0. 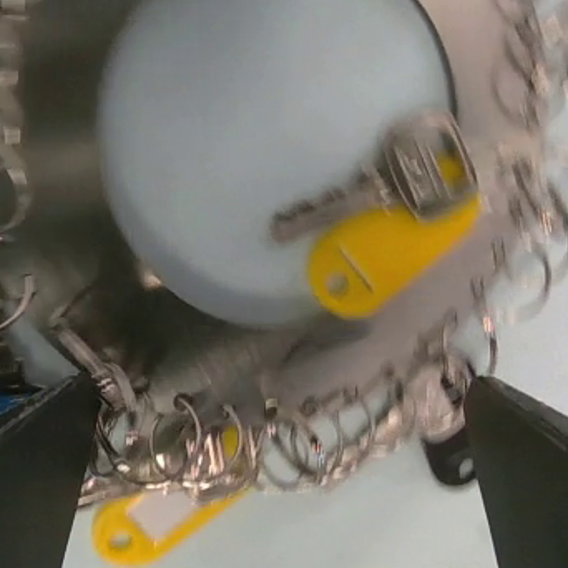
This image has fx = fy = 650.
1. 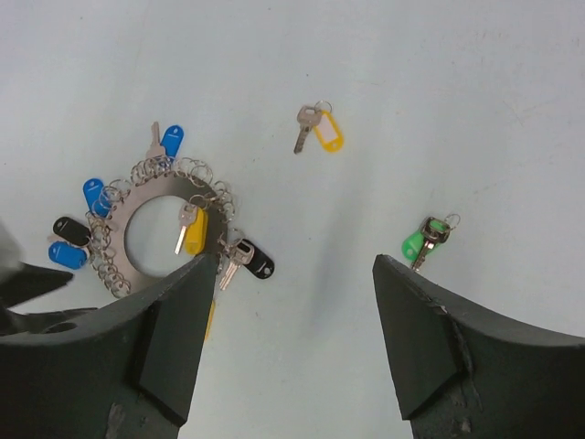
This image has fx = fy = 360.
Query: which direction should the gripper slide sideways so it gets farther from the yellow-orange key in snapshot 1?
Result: Right
